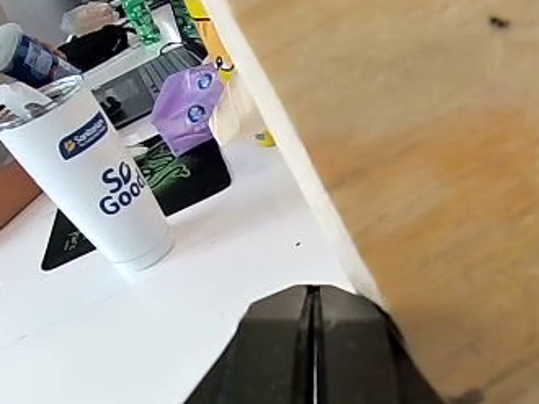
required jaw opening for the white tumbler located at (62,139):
8 cm
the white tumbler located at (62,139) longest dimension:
17 cm
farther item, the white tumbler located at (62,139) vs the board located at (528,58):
the white tumbler
